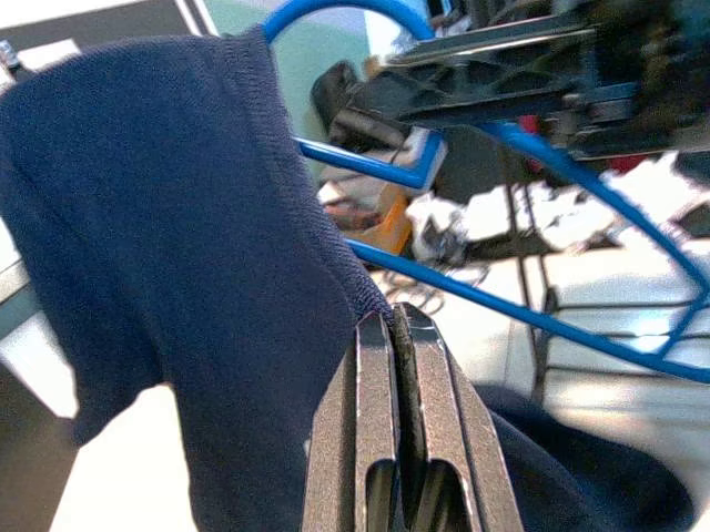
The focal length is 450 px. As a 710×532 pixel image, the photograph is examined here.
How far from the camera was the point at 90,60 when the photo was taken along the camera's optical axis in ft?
0.501

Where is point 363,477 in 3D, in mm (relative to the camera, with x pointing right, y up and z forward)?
(1, -31, 64)

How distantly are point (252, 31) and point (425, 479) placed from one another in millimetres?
130

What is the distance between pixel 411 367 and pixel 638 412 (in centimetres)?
97.5

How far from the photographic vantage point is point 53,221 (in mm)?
192

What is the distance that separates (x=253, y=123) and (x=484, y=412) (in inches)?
4.08

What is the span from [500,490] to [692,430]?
0.998 meters

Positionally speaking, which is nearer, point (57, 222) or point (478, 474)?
point (478, 474)

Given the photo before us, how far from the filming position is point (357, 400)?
75 millimetres

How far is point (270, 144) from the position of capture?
0.130 m

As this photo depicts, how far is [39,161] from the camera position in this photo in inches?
7.24

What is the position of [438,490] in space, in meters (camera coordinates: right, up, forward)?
(0.012, -0.034, 0.066)

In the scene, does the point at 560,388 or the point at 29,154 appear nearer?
the point at 29,154

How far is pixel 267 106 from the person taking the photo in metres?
0.131

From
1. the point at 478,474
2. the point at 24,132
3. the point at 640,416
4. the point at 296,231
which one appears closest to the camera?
the point at 478,474

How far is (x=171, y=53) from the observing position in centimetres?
14.1

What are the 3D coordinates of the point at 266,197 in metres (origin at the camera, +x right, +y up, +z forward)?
(-0.028, 0.020, 0.134)

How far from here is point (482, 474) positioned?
2.54 inches

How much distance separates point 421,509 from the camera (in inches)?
2.69

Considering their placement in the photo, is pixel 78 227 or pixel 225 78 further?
pixel 78 227

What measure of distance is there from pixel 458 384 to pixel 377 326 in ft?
0.068

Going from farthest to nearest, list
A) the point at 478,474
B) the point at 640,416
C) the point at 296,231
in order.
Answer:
1. the point at 640,416
2. the point at 296,231
3. the point at 478,474

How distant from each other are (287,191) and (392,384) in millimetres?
70
